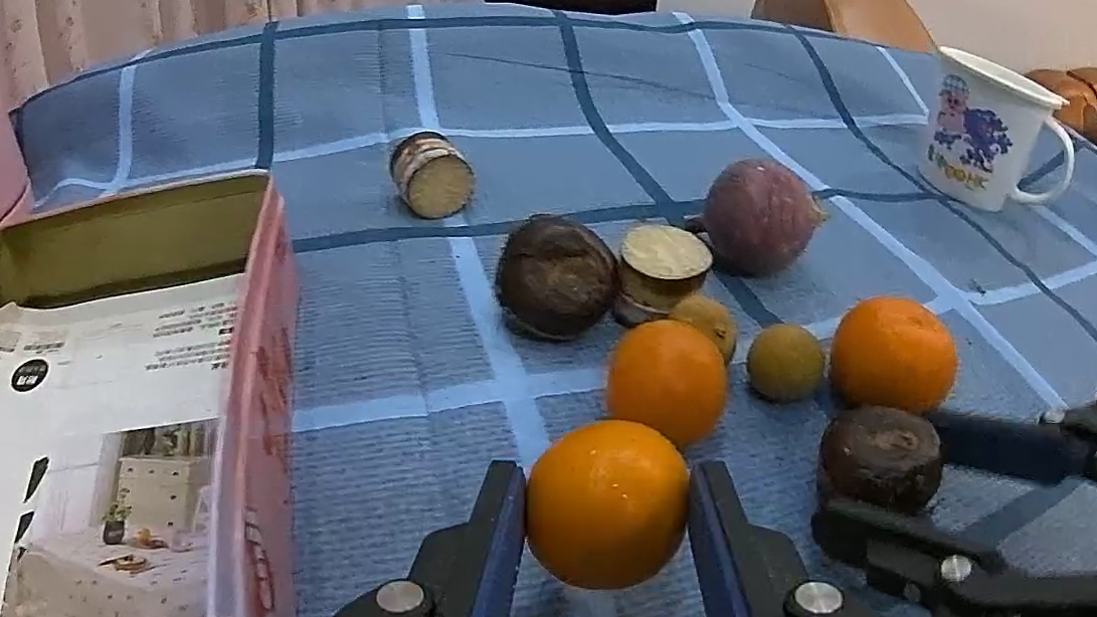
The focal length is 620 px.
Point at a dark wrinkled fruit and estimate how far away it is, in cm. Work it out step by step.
Position in the image: (558, 269)
Opposite edges: (499, 259), (613, 300)
Apparent size = √((613 - 499)² + (300 - 259)²) = 121 px
Physical size ≈ 4.2 cm
Distance from the camera = focal length · physical size / apparent size = 620 · 4.2 / 121 = 21.5 cm
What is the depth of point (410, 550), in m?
0.15
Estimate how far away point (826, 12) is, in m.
1.25
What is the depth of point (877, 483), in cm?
15.5
